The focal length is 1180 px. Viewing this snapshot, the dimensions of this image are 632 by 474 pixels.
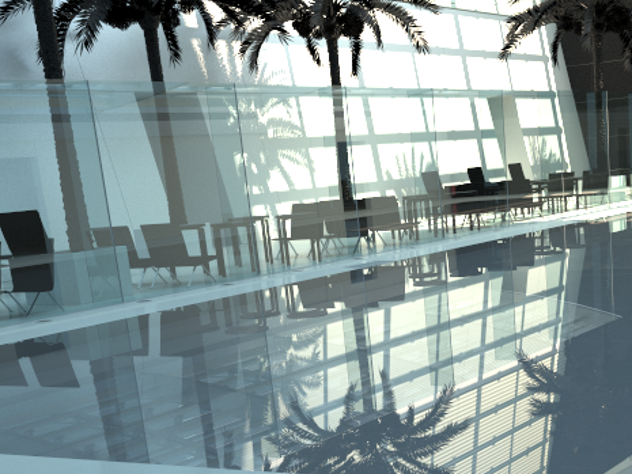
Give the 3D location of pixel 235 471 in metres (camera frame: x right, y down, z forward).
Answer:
(-0.43, 1.18, 6.11)

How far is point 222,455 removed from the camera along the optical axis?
654 cm

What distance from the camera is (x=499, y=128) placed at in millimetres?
24814

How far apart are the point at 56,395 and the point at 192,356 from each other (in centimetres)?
170

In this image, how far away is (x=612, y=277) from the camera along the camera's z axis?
13922 millimetres

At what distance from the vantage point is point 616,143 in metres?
30.1

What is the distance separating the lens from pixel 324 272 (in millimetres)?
18226

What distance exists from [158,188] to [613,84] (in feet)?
99.9

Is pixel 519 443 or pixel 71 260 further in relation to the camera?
pixel 71 260

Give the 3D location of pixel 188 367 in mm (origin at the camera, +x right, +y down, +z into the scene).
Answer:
(-1057, 1053, 9983)

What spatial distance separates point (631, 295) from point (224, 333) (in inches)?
161

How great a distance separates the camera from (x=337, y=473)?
5873 mm

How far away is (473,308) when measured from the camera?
1215 centimetres

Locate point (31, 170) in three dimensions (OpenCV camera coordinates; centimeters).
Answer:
(-324, -69, 1477)

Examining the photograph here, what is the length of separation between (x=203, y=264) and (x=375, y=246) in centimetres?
451

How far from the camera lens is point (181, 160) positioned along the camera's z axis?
16913mm

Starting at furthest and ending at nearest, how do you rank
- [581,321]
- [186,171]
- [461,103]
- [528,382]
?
[461,103] > [186,171] > [581,321] > [528,382]

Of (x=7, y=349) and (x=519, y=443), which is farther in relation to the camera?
(x=7, y=349)

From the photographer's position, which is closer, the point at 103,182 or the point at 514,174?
the point at 103,182

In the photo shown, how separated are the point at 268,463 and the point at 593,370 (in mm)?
2840

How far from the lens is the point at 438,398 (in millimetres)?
7580

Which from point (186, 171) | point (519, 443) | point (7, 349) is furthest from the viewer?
point (186, 171)

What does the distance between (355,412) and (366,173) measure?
13.5m
